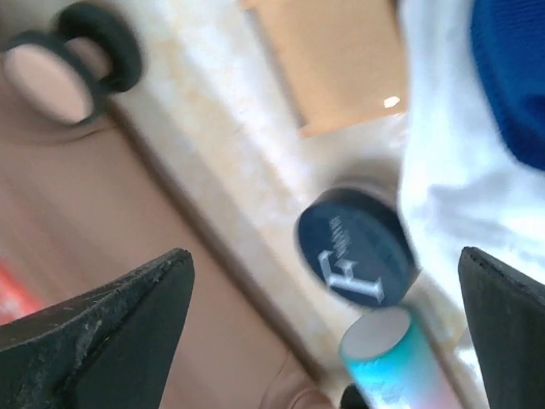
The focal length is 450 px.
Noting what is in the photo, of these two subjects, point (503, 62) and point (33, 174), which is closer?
point (503, 62)

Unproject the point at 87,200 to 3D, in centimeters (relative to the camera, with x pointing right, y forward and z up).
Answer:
(-10.8, 28.3, 0.2)

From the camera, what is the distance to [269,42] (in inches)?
7.69

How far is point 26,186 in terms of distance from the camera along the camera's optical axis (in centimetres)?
26.2

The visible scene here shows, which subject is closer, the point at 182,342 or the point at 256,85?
the point at 256,85

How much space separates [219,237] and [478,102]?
0.718 ft

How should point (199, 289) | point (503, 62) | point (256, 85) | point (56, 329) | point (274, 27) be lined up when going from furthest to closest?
point (199, 289), point (256, 85), point (274, 27), point (503, 62), point (56, 329)

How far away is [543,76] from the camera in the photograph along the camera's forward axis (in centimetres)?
11.5

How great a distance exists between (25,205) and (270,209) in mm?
130

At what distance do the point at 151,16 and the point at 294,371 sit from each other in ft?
0.80

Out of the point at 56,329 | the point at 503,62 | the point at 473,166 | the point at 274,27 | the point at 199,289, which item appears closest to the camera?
the point at 56,329

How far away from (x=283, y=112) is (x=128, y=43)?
4.15 inches

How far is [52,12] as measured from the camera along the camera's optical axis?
0.30 m

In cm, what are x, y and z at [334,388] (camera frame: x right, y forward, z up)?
(4.8, 34.0, -14.0)

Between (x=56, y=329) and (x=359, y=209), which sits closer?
(x=56, y=329)

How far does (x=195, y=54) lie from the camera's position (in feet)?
0.79

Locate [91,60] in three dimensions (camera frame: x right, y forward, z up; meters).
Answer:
(-0.098, 0.259, 0.079)

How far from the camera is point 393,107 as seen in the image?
0.18 m

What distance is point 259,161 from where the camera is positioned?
256mm

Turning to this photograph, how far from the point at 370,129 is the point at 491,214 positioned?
64 millimetres

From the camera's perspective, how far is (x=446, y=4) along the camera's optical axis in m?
0.14

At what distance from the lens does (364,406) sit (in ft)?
0.95

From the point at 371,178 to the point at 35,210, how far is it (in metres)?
0.18
